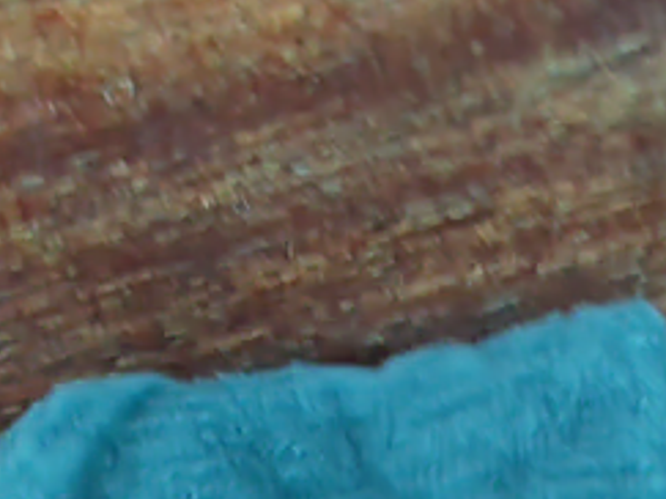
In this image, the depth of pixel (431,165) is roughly 32.0 centimetres.
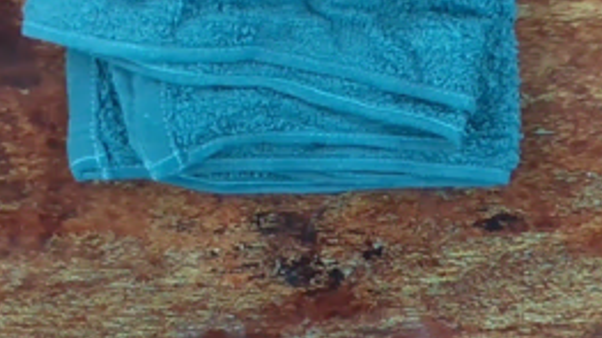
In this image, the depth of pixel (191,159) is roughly 41.7 centimetres.
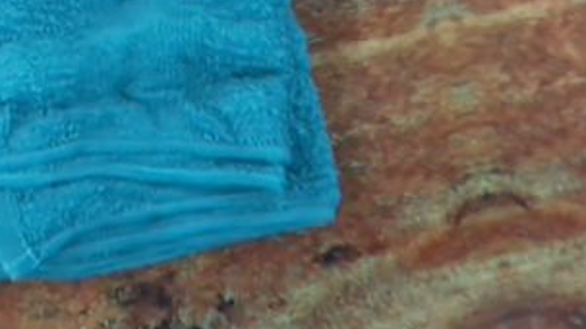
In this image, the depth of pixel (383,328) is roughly 41.1 centimetres.
